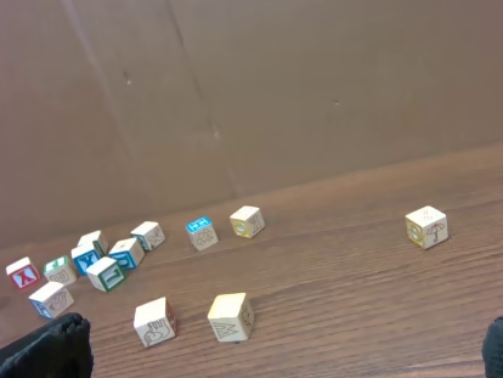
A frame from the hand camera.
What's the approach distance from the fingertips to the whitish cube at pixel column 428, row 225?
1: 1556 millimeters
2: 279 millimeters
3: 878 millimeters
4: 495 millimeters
2

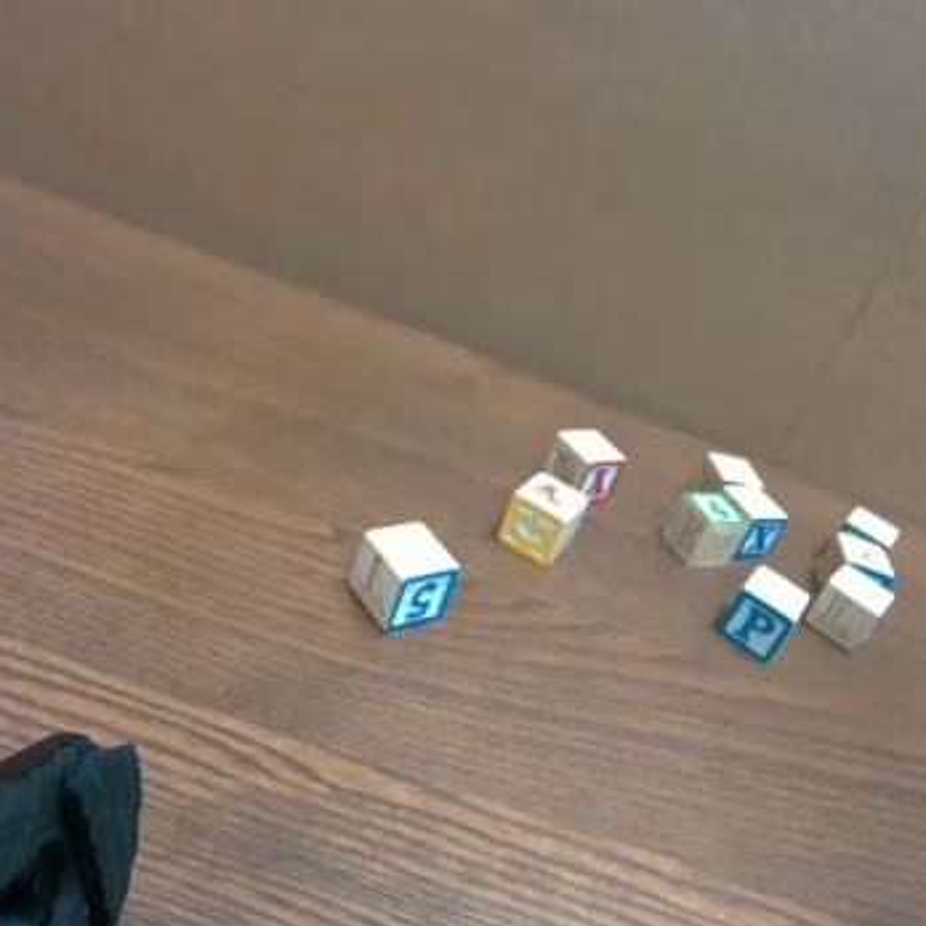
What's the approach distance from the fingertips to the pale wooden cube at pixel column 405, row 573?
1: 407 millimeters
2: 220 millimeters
2

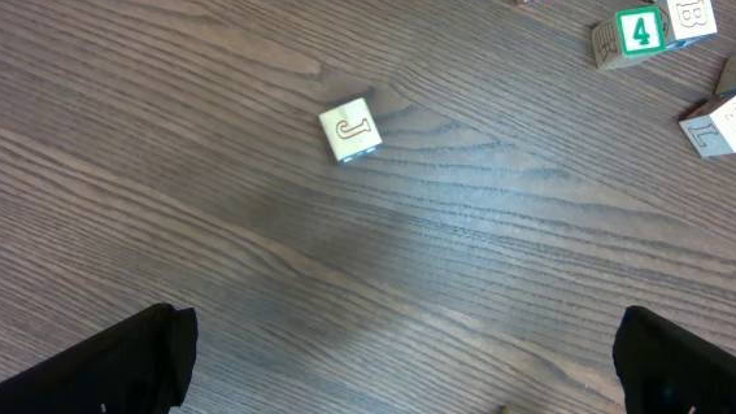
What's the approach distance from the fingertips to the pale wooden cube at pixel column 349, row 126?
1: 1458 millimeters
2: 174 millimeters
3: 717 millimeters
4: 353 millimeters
2

